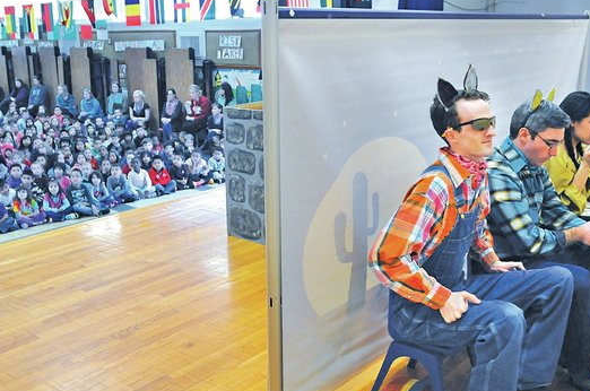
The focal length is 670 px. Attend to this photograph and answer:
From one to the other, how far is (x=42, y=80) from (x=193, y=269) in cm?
1364

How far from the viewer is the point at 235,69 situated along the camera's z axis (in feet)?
38.3

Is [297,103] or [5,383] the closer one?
[297,103]

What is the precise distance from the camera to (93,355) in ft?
9.79

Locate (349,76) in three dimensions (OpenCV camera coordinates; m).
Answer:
(0.18, -0.39, 2.23)

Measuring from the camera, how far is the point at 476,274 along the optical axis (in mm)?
2692

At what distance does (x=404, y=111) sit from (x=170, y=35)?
1156 cm

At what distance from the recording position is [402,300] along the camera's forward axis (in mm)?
2269

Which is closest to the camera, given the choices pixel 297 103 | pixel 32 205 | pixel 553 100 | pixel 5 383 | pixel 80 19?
pixel 297 103

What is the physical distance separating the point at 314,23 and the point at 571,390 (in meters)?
1.78

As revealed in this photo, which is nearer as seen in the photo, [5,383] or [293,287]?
[293,287]

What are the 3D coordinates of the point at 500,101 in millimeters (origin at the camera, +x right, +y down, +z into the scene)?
(987, -453, 3275)

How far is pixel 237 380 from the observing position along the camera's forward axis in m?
2.77

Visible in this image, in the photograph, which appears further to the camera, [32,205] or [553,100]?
[32,205]

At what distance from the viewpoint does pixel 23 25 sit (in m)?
14.1

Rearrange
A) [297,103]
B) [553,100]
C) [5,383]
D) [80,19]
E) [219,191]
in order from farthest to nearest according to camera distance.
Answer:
[80,19], [219,191], [553,100], [5,383], [297,103]

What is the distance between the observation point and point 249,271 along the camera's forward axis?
403 cm

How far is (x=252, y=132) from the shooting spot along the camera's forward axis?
4362 mm

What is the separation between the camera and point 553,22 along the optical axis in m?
3.71

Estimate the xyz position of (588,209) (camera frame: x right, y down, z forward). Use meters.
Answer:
(1.34, 0.07, 3.10)

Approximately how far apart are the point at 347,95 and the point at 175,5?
10.4 metres

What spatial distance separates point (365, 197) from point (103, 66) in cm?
1300

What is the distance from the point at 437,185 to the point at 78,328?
202 cm
